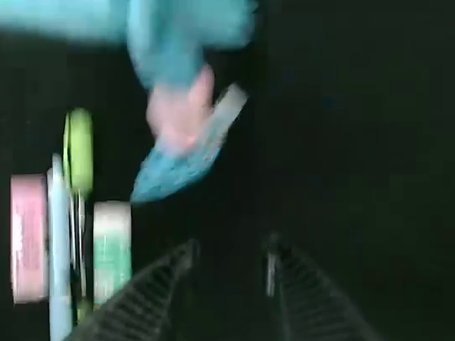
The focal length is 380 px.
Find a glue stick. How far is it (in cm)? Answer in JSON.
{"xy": [113, 270], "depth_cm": 20.9}
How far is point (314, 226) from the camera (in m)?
0.224
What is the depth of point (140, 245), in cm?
21.4
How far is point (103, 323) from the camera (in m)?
0.093
